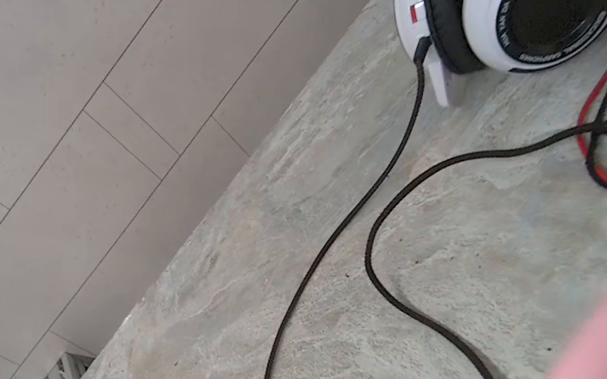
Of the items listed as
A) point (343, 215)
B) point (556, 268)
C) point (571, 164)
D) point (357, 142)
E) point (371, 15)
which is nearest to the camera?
point (556, 268)

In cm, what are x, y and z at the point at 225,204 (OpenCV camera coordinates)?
(-9.5, 2.0, 59.2)

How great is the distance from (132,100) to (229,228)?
0.607 ft

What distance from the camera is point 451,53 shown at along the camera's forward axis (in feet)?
1.400

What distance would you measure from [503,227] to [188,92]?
40.5 centimetres

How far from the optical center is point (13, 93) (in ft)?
1.749

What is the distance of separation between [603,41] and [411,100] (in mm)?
142

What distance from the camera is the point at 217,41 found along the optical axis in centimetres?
63.8

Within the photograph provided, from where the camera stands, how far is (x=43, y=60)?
543 mm

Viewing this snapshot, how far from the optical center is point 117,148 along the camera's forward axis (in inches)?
23.70

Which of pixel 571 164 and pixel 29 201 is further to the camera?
pixel 29 201

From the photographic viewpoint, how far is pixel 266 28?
26.26 inches

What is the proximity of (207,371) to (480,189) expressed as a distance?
0.268m

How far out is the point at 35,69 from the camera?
1.771 ft

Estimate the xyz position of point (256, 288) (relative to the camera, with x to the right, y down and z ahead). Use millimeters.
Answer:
(-47, 90, 474)

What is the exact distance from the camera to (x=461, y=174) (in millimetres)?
415

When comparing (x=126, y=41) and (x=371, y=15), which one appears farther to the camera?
(x=371, y=15)

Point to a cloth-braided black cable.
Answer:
(418, 100)
